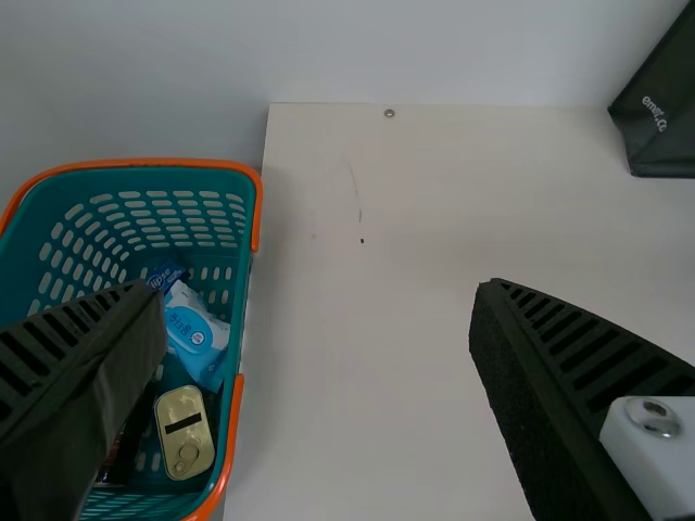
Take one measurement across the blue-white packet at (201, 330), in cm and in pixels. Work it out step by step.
Actual size ≈ 6.3 cm
Endpoints: (178, 355), (214, 317)
Apparent size = √((214 − 178)² + (355 − 317)²) = 52 px
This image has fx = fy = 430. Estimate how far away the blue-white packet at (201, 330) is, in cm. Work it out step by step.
Depth = focal length × actual size ÷ apparent size = 430 × 6.3 ÷ 52 = 52.1 cm
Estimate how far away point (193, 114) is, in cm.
61.6
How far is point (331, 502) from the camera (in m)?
0.38
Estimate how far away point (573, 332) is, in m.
0.09
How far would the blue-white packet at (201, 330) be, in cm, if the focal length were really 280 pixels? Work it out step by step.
Depth = focal length × actual size ÷ apparent size = 280 × 6.3 ÷ 52 = 33.9 cm
